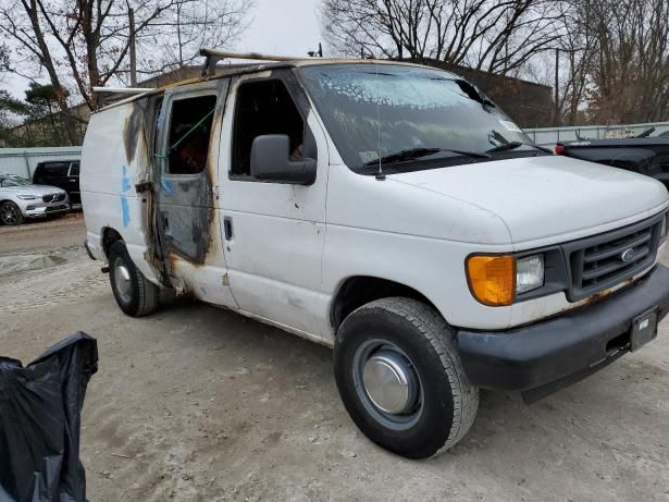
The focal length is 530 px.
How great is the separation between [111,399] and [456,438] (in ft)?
7.83

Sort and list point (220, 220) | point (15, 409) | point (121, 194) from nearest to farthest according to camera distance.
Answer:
point (15, 409), point (220, 220), point (121, 194)

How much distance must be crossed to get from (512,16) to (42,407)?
31.9 m

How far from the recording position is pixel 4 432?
74.1 inches

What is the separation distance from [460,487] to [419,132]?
1892 mm

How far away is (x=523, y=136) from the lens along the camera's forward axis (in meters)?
3.68

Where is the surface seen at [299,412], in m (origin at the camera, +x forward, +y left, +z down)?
(3.33, 0.22, 1.00)

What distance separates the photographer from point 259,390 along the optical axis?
3.66m

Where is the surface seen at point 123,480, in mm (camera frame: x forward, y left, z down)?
(2758, 1090, 1185)

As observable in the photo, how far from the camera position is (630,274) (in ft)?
8.99

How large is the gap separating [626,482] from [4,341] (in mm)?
5057

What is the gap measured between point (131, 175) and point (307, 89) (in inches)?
89.5

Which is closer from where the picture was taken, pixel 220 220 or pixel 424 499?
pixel 424 499

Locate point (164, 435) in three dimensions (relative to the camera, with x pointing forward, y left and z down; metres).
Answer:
(3.17, 1.01, 1.09)

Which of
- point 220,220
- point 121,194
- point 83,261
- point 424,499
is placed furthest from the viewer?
point 83,261

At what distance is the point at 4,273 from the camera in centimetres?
818

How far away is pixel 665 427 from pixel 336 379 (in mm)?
1844

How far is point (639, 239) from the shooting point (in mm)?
2774

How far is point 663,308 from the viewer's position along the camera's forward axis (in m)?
2.86

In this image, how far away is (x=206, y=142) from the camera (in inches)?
157

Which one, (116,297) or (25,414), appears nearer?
(25,414)

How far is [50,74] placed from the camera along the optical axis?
913 inches

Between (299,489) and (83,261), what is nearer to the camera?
(299,489)
